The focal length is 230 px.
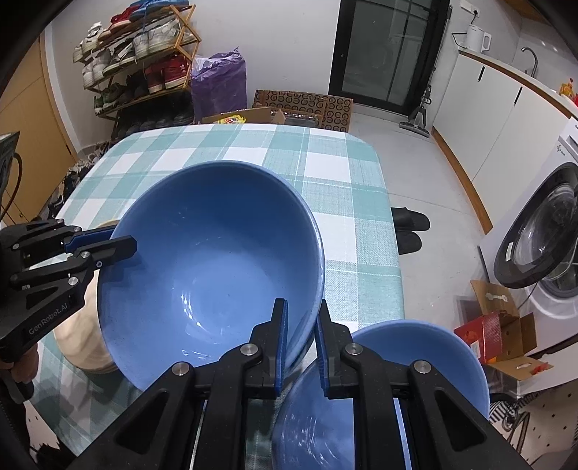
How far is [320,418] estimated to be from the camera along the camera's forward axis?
138 mm

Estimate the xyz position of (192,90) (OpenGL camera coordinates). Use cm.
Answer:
(-40.6, 61.2, -73.4)

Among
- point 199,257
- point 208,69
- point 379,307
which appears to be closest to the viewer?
point 199,257

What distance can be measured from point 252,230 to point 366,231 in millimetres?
167

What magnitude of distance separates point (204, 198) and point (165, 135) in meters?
0.42

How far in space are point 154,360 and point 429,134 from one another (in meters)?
2.09

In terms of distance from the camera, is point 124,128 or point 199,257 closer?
point 199,257

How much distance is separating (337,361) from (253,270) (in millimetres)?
135

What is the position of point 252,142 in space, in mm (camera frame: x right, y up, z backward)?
(-73, 183, -415)

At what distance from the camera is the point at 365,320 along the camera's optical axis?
8.55 inches

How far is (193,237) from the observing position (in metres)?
0.20

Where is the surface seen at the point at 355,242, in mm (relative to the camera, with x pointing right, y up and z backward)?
(85, -9, -278)

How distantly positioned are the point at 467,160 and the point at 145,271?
5.346 ft

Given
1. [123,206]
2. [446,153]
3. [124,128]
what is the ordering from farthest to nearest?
[446,153]
[124,128]
[123,206]

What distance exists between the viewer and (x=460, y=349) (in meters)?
0.12

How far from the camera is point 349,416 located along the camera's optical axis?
147 mm

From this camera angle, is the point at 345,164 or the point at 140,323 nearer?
the point at 140,323

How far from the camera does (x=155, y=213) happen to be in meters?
0.17

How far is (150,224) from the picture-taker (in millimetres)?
170

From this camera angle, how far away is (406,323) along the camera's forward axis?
0.13 metres

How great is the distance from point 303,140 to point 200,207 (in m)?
0.31

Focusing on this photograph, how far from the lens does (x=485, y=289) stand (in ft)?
1.80
